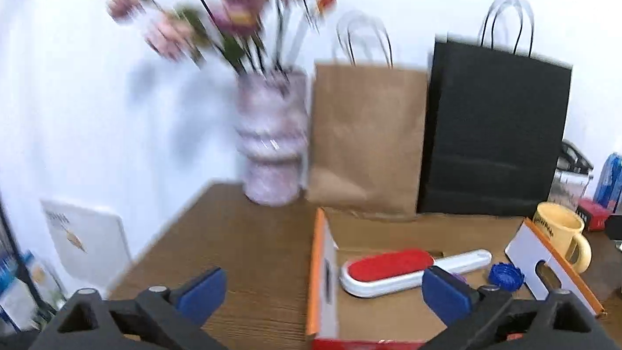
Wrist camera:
**From the camera's view, to reach the vase, which way must the brown paper bag @ (366, 109) travel horizontally?**
Left

**With fingers that open to 7.5 centimeters, is the vase narrow enough for the gripper to close around it?**
No

